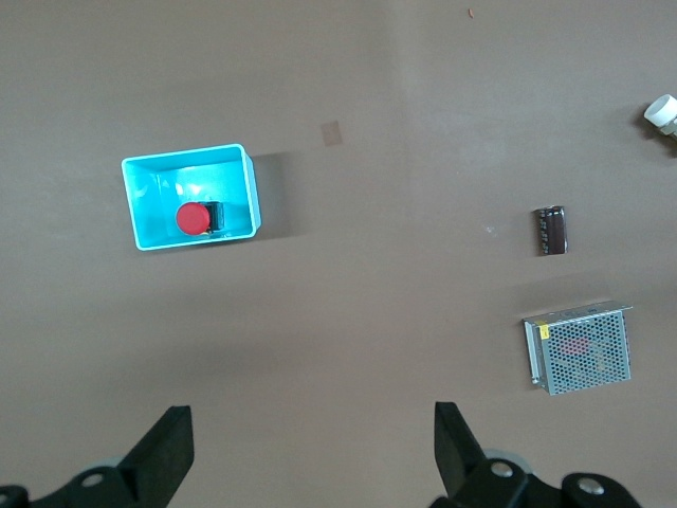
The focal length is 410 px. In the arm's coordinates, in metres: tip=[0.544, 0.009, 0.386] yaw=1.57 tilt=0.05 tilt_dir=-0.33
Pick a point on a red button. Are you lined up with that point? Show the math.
Red button: at (194, 214)
Spot straight below the gripper: (339, 263)
Offset right in the image ≈ -0.164 m
Offset up in the image ≈ 0.072 m
Image right, in the arm's axes = (cos(yaw), sin(yaw)) = (cos(1.57), sin(1.57)) = (0.001, 1.000)
Image up, in the arm's axes = (-sin(yaw), cos(yaw)) = (-1.000, 0.001)
Move = offset right × image right + offset up × image up = -0.164 × (0.001, 1.000) + 0.072 × (-1.000, 0.001) = (-0.072, -0.164) m
Goal = tip + move = (0.544, 0.009) + (-0.072, -0.164) = (0.472, -0.155) m
Length of the move = √((-0.072)² + (-0.164)²) = 0.179 m
Lined up (within 0.02 m)? 0.179 ≥ 0.02, so no
